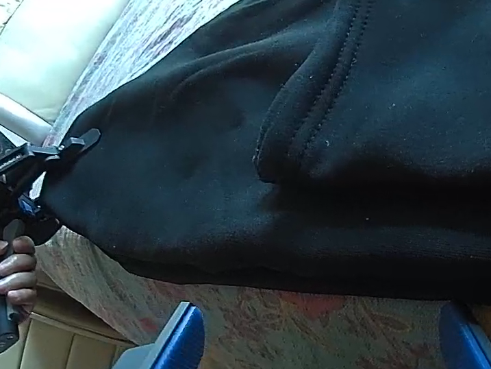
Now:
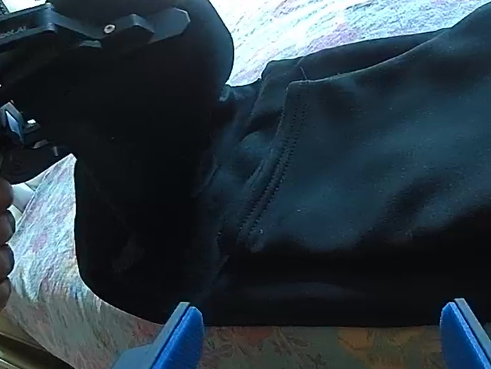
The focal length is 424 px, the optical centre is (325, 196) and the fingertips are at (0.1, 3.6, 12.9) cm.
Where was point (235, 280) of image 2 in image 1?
[292, 220]
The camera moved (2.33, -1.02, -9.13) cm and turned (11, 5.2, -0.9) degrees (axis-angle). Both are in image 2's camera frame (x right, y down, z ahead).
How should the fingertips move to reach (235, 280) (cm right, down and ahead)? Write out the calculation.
Same point in image 1: (292, 220)
Lens distortion: too large to triangulate
Depth ~ 24.3 cm
Right of the camera ~ -5.3 cm
Down from the camera ~ 5.0 cm
From the fingertips = (right, down, depth) - fingertips = (-5.3, 5.0, 24.3) - (0.1, 3.6, 12.9) = (-5.4, 1.4, 11.4) cm
Between the fingers? no
